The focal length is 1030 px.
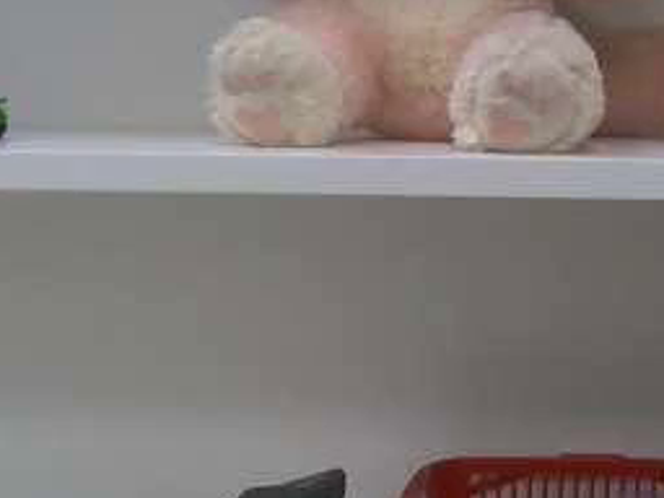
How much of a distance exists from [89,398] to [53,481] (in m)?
0.07

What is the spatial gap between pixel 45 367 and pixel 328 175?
1.278 ft

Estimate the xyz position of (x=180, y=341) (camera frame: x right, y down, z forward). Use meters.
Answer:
(-0.104, 0.066, 0.764)

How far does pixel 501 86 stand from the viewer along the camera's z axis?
46.9cm

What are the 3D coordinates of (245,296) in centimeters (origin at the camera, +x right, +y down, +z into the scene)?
(-5.8, 3.4, 74.9)

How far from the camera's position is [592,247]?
69.4 centimetres

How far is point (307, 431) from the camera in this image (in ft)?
2.48

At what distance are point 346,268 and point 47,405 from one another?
0.795ft

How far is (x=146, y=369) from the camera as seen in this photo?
773 millimetres

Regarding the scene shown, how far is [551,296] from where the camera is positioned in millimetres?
706

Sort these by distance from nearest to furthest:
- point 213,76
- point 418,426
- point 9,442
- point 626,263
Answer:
point 213,76 < point 626,263 < point 418,426 < point 9,442

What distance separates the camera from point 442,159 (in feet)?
1.52

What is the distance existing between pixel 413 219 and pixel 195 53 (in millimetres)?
185

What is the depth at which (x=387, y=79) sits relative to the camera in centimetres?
55.7

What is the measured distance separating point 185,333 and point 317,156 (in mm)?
320

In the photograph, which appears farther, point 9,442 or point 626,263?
point 9,442

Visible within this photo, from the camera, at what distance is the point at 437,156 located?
464mm

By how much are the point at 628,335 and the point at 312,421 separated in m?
0.24

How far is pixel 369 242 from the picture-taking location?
724mm

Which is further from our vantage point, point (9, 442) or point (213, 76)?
point (9, 442)

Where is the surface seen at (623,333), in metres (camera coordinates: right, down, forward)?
(0.205, 0.060, 0.699)

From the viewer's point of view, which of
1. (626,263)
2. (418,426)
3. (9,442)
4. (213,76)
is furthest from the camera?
(9,442)

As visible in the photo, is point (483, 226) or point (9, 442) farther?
point (9, 442)
